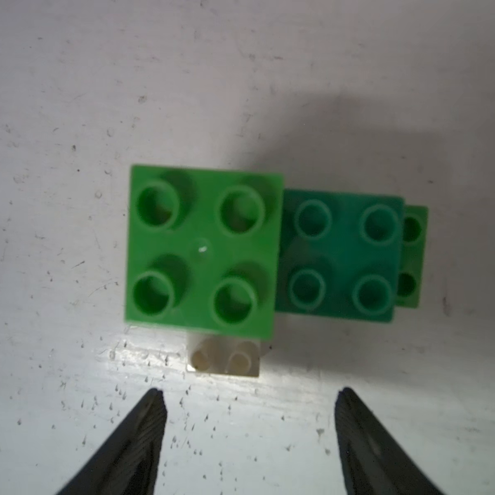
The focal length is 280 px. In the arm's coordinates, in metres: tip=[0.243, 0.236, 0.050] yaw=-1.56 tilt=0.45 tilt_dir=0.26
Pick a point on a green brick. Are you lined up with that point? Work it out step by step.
Green brick: pixel (204, 217)
Spot straight below the gripper: (262, 353)
Offset right in the picture ~ -0.005 m
Offset up in the picture ~ 0.056 m
Picture right, in the arm's axes = (cos(yaw), sin(yaw)) = (cos(-1.56), sin(-1.56)) = (0.011, -1.000)
Picture up, in the arm's axes = (-sin(yaw), cos(yaw)) = (1.000, 0.011)
Move = offset right * picture right + offset up * picture up = -0.005 * (0.011, -1.000) + 0.056 * (1.000, 0.011) = (0.056, 0.006) m
Goal = tip + move = (0.243, 0.236) + (0.056, 0.006) = (0.299, 0.242) m
Distance to move = sqrt(0.056**2 + 0.006**2) = 0.056 m
Lined up (within 0.02 m)? 0.056 >= 0.02, so no
